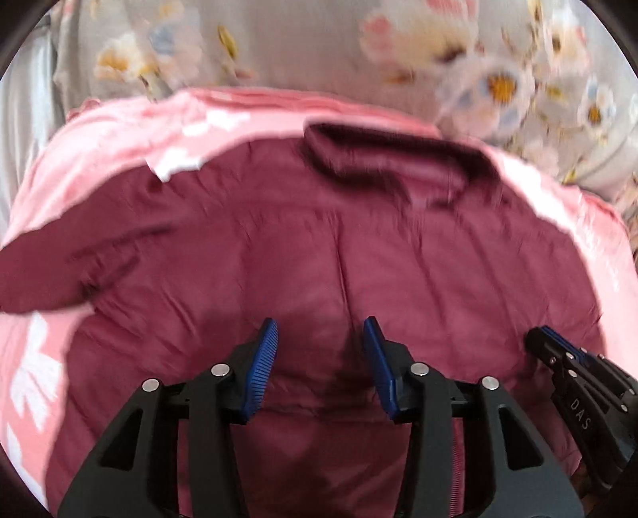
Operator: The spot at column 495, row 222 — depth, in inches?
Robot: Somewhere near 7.7 in.
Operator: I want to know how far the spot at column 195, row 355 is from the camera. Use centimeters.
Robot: Looks like 12.0 cm.
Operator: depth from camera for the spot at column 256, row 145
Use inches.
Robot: The spot at column 256, row 145 sits about 10.4 in away.
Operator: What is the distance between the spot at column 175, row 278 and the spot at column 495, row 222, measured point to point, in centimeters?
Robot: It comes to 28.6 cm.
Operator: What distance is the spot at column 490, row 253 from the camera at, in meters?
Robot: The camera is 0.173 m from the spot at column 490, row 253.
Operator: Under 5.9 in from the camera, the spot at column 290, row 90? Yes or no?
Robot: No
